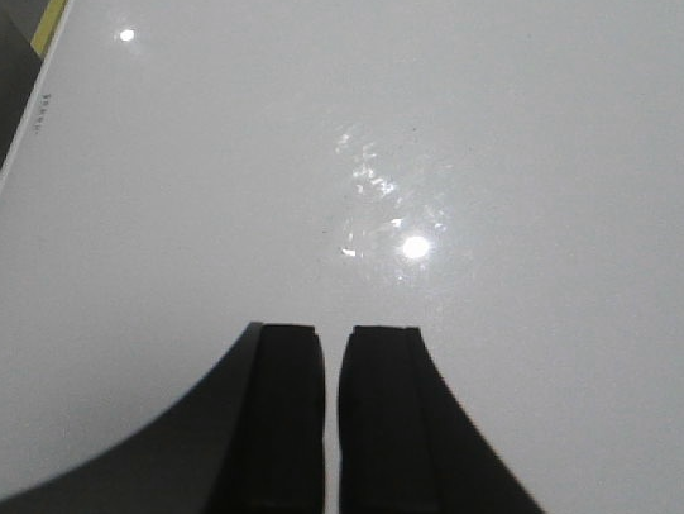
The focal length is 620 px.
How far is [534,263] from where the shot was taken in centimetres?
36.1

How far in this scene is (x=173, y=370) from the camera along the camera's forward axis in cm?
37.3

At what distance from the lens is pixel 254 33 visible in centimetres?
51.6

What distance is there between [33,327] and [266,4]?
1.061 feet

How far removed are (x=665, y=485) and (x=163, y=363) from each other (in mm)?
271

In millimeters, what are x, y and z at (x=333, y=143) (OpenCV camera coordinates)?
(-6, -81, 438)

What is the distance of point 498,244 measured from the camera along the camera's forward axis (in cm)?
37.2

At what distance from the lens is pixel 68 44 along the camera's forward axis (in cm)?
55.9

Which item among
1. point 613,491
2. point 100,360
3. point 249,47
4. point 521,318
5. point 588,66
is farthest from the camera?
point 249,47

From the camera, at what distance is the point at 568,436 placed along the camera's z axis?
31.3cm

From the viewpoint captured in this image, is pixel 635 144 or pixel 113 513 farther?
pixel 635 144

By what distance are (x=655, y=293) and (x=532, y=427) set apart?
10.1 centimetres

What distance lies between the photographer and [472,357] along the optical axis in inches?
13.42

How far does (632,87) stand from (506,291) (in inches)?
6.82

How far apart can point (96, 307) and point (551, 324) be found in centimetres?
28.1

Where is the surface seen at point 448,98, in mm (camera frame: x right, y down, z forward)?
(76, -113, 438)

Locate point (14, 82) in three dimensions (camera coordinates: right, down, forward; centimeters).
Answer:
(-35.7, -19.0, 66.9)

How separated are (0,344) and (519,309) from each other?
0.325m

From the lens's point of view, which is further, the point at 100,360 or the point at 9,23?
the point at 9,23

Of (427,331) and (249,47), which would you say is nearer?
(427,331)

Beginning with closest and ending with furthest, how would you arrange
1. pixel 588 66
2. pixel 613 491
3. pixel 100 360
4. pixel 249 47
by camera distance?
pixel 613 491 < pixel 100 360 < pixel 588 66 < pixel 249 47

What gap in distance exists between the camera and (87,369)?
0.384 m

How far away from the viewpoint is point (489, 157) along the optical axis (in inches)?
15.94
